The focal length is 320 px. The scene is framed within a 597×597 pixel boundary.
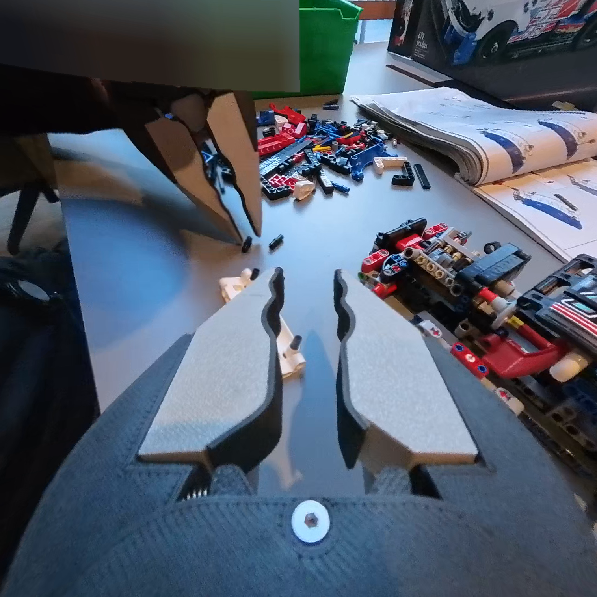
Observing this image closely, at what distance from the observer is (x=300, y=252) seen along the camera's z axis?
26.6 cm

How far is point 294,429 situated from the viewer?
17.3 cm

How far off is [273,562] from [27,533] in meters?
0.041

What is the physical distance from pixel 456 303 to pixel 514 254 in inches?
1.78

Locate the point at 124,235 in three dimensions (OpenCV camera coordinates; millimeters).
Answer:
(-147, -53, 276)

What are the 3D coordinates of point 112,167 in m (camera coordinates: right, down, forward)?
(-0.197, -0.139, 0.348)

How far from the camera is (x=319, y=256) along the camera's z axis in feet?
0.865

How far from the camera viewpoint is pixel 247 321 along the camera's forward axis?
101mm

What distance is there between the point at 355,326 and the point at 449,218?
255mm

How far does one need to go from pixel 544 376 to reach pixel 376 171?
264 millimetres

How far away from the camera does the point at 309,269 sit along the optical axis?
0.253 meters

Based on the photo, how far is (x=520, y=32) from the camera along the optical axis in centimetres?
46.8

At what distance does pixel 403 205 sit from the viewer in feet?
1.033

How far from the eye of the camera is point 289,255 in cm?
26.4

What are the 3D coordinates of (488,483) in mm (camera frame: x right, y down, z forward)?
(35, 34, 57)

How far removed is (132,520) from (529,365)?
180 millimetres

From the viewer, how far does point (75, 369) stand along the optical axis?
0.250 m

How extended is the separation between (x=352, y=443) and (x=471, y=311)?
0.158 metres
